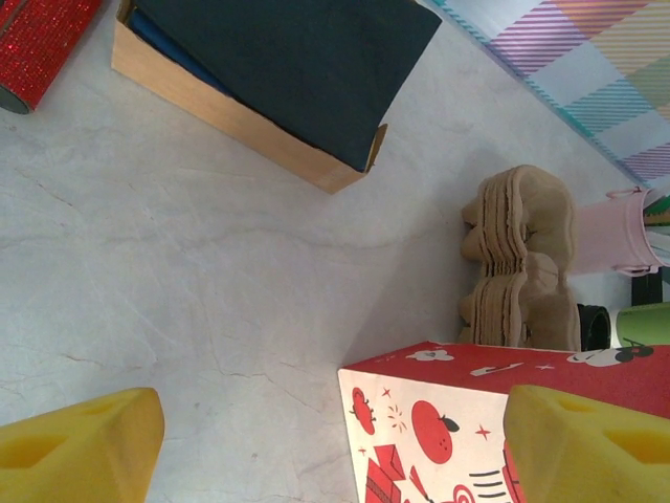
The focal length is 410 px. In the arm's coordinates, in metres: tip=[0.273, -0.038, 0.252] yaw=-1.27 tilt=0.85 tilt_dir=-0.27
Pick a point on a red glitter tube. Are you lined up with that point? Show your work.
Red glitter tube: at (40, 30)
Going straight down, the gripper lands at: (154, 369)
Offset right in the image ~ -0.092 m
Offset up in the image ~ 0.207 m
Image right, in the arm's axes = (cos(yaw), sin(yaw)) = (cos(-1.27), sin(-1.27)) = (0.296, -0.955)
Image up, in the arm's axes = (-sin(yaw), cos(yaw)) = (0.955, 0.296)
Move = offset right * image right + offset up * image up = -0.092 * (0.296, -0.955) + 0.207 * (0.955, 0.296) = (0.170, 0.149) m
Target = tip + move = (0.273, -0.038) + (0.170, 0.149) = (0.443, 0.111) m
Distance to move = sqrt(0.170**2 + 0.149**2) = 0.226 m
Lined up (within 0.02 m)? 0.226 >= 0.02, so no
